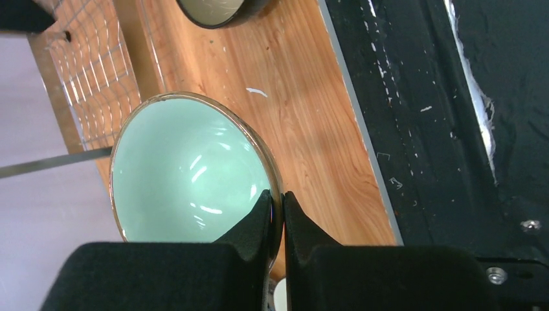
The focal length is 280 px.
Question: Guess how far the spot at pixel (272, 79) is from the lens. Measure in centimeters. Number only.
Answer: 32.2

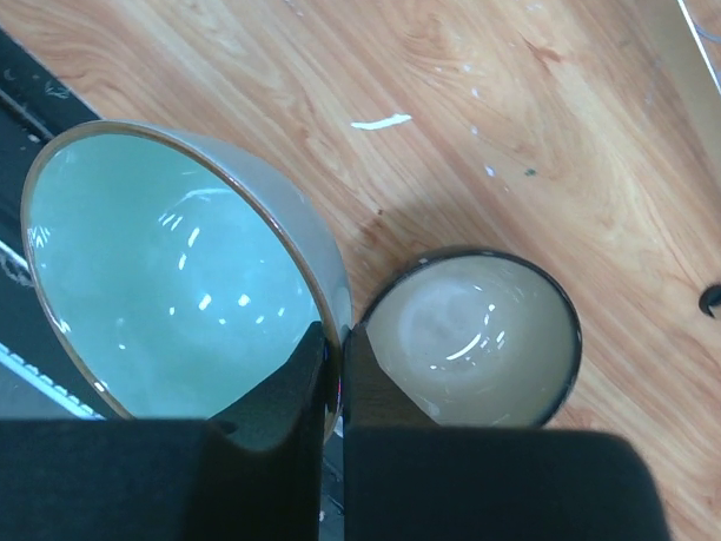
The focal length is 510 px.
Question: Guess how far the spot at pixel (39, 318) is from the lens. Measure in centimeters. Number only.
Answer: 30.9

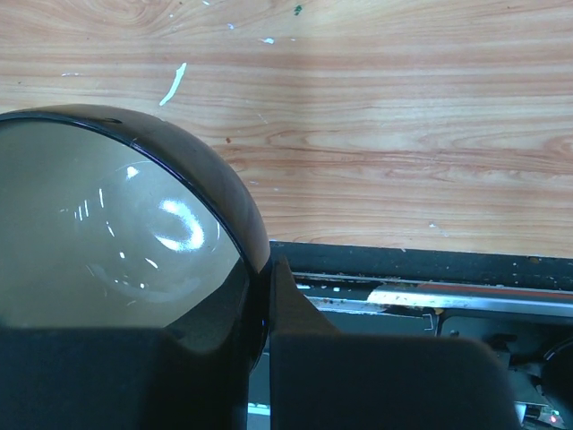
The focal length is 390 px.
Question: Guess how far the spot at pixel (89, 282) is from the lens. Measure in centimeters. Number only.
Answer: 17.0

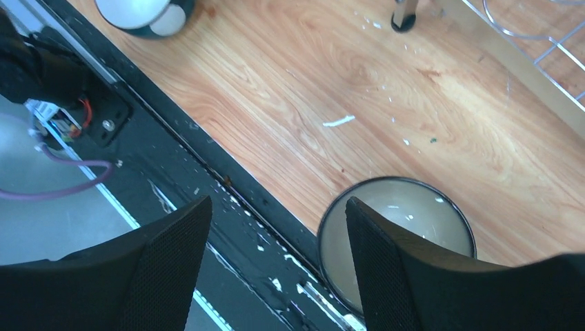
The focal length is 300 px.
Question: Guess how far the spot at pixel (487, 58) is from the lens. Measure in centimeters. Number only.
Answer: 28.0

